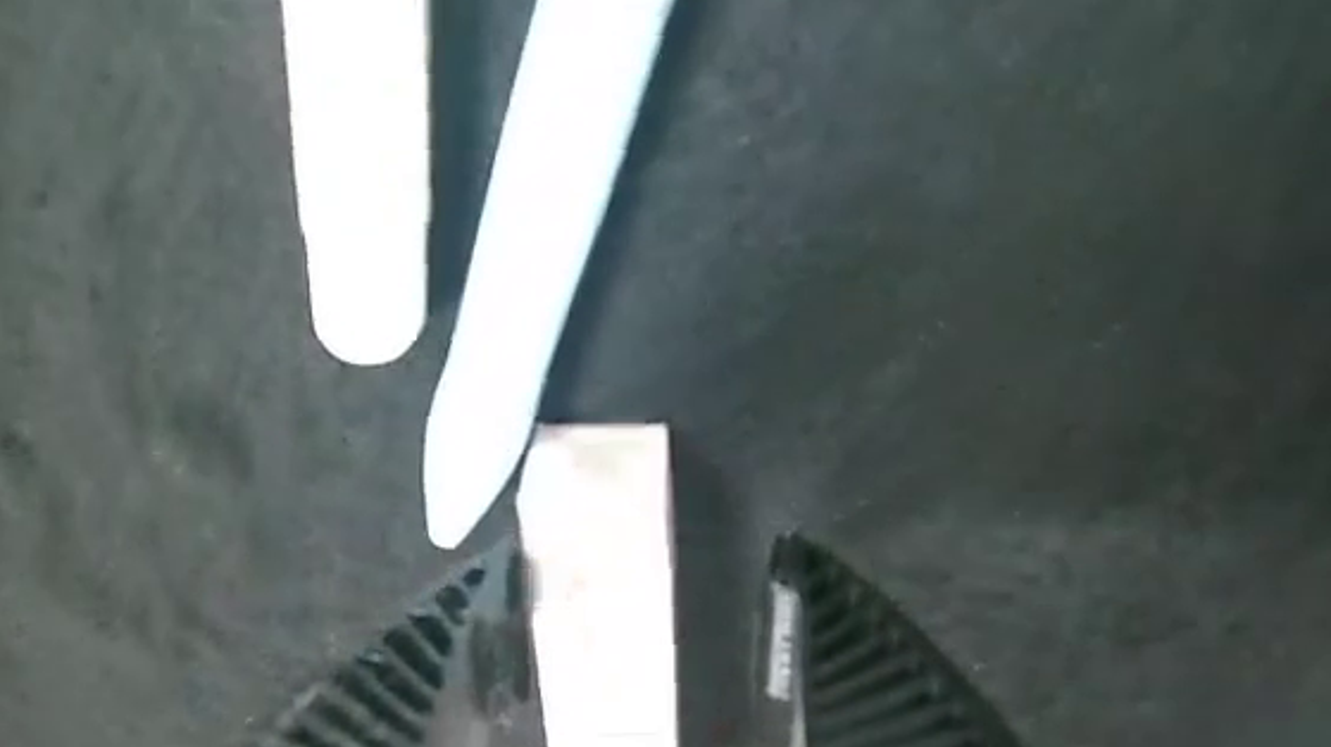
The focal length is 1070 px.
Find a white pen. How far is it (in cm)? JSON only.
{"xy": [355, 124], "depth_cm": 10.2}
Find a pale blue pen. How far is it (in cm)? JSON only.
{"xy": [558, 170], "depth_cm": 10.2}
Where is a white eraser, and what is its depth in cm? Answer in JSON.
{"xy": [603, 648], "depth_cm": 13.0}
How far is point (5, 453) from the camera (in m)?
0.136
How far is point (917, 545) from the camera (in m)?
0.130
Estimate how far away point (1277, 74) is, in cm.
9.9
